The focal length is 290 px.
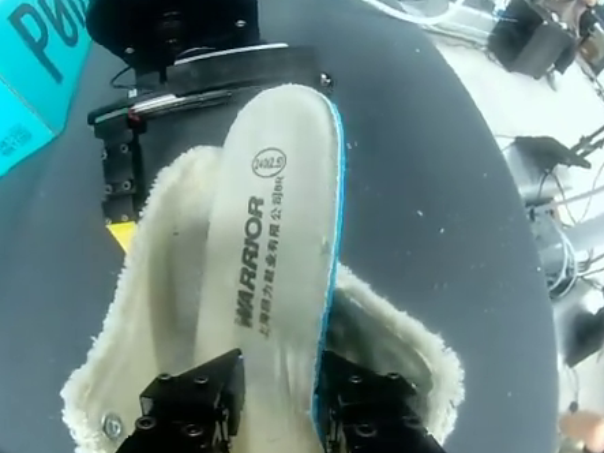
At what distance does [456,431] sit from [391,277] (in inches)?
4.57

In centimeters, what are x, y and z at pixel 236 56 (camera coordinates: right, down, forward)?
(-2.9, -8.2, 11.8)

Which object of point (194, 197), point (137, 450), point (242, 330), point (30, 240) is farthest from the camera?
point (30, 240)

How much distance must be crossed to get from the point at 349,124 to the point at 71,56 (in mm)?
304

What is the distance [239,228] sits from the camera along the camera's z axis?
11.6 cm

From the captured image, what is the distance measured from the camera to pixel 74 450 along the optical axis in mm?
111

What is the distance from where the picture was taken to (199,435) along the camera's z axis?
55 mm

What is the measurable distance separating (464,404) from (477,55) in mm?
2028

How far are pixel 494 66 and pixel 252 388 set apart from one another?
2.119 m

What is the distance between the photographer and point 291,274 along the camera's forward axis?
10.2cm

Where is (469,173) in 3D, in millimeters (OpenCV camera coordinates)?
(127, -42, 190)

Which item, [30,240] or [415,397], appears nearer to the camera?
[415,397]

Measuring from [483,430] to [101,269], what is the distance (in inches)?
11.20

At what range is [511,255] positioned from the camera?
171 millimetres

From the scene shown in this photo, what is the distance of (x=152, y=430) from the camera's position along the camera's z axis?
52 millimetres

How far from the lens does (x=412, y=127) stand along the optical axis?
0.652 feet

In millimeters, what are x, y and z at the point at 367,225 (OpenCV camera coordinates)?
(40, -1, 171)

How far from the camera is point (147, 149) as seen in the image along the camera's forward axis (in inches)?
7.21

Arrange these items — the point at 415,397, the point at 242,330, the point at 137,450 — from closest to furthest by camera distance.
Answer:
the point at 137,450
the point at 415,397
the point at 242,330

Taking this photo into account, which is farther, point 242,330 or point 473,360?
point 473,360

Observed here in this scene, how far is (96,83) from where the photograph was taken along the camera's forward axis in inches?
8.24

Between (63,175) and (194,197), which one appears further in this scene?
(63,175)

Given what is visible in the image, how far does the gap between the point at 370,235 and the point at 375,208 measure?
18 millimetres
